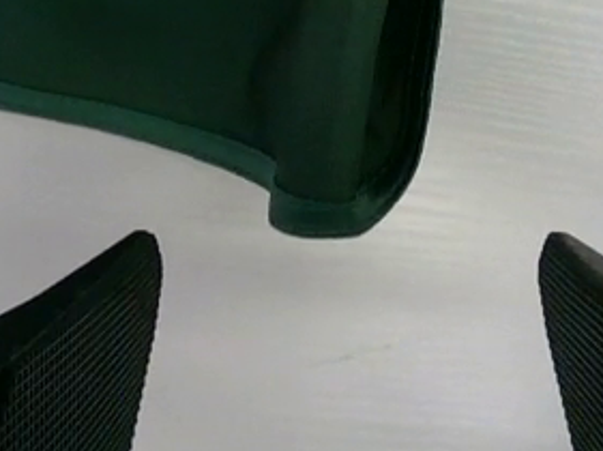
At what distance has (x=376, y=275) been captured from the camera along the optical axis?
254 millimetres

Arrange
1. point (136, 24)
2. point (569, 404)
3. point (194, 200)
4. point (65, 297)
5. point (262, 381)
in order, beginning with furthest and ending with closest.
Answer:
point (262, 381) → point (194, 200) → point (136, 24) → point (569, 404) → point (65, 297)

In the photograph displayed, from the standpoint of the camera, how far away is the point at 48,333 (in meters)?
0.10

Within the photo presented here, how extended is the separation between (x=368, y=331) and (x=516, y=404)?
5.6cm

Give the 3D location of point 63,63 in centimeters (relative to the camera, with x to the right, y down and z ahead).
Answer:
(-6.3, -4.4, 22.8)

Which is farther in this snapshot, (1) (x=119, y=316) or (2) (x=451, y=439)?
(2) (x=451, y=439)

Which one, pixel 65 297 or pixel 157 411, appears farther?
pixel 157 411

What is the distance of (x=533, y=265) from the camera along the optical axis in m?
0.25

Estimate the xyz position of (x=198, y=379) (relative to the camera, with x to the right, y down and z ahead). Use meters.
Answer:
(-0.031, 0.047, 0.270)

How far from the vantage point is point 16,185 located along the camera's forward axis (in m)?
0.24

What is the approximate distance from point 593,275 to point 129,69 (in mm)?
147

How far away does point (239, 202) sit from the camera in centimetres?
24.5

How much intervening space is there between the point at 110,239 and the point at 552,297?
14.2 centimetres

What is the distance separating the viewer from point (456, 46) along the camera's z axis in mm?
225

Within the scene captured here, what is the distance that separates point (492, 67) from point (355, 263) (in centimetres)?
7.0

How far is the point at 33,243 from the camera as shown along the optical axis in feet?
0.82

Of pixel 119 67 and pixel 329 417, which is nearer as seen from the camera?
pixel 119 67

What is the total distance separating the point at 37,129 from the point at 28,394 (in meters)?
0.15

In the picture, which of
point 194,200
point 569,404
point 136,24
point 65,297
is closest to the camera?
point 65,297

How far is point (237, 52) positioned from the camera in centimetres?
22.6

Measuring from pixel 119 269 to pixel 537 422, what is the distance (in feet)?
0.62

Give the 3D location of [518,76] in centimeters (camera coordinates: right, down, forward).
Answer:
(6.0, -4.1, 22.9)

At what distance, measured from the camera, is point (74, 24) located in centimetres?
22.3
